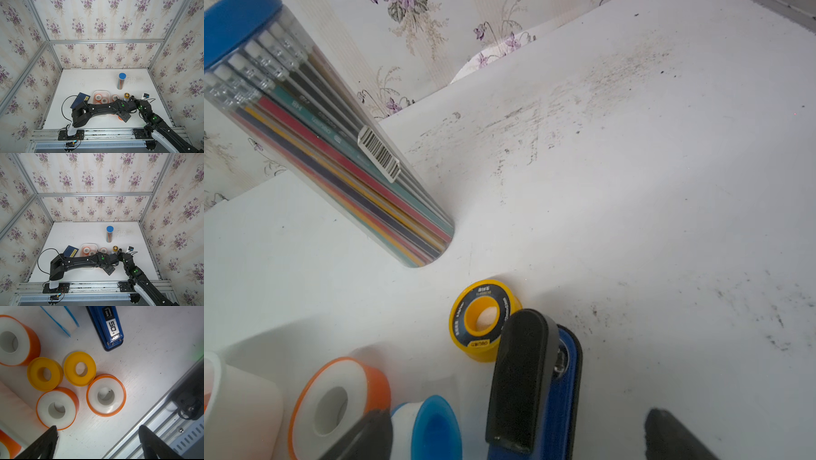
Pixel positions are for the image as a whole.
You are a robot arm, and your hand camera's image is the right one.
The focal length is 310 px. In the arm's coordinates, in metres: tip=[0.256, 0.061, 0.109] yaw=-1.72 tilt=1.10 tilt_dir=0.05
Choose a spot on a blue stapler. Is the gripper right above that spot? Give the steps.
Blue stapler: pixel (525, 454)
Spot straight below the gripper: (577, 451)
Gap right in the picture: about -0.015 m
Gap up in the picture: about -0.004 m
Picture right, in the arm's axes = (cos(yaw), sin(yaw)) = (cos(-1.72), sin(-1.72)) = (-0.149, -0.989)
Picture up, in the arm's axes = (-sin(yaw), cos(yaw)) = (0.989, -0.149)
Move = gap right * picture right + gap up * picture up = -0.015 * (-0.149, -0.989) + (-0.004) * (0.989, -0.149) = (-0.002, 0.015) m
New position = tip + move = (0.256, 0.061) + (-0.002, 0.015) = (0.254, 0.076) m
Length of the move = sqrt((-0.002)^2 + 0.015^2) = 0.015 m
Lined up (within 0.02 m)? 0.015 < 0.02, so yes
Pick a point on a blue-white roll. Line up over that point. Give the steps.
Blue-white roll: pixel (431, 449)
Spot straight below the gripper: (577, 451)
Gap right in the picture: about -0.077 m
Gap up in the picture: about 0.000 m
Picture right, in the arm's axes = (cos(yaw), sin(yaw)) = (cos(-1.72), sin(-1.72)) = (-0.149, -0.989)
Picture up, in the arm's axes = (-sin(yaw), cos(yaw)) = (0.989, -0.149)
Move = gap right * picture right + gap up * picture up = -0.077 * (-0.149, -0.989) + 0.000 * (0.989, -0.149) = (0.011, 0.076) m
New position = tip + move = (0.256, 0.061) + (0.011, 0.076) = (0.267, 0.137) m
Length of the move = sqrt(0.011^2 + 0.076^2) = 0.077 m
Lined up before the move (within 0.02 m)? 0.077 >= 0.02, so no
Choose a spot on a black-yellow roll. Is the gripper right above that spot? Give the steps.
Black-yellow roll: pixel (480, 318)
Spot straight below the gripper: (577, 451)
Gap right in the picture: about -0.064 m
Gap up in the picture: about 0.081 m
Picture right, in the arm's axes = (cos(yaw), sin(yaw)) = (cos(-1.72), sin(-1.72)) = (-0.149, -0.989)
Picture up, in the arm's axes = (-sin(yaw), cos(yaw)) = (0.989, -0.149)
Move = gap right * picture right + gap up * picture up = -0.064 * (-0.149, -0.989) + 0.081 * (0.989, -0.149) = (0.090, 0.051) m
New position = tip + move = (0.256, 0.061) + (0.090, 0.051) = (0.346, 0.112) m
Length of the move = sqrt(0.090^2 + 0.051^2) = 0.103 m
Lined up (within 0.02 m)? 0.103 >= 0.02, so no
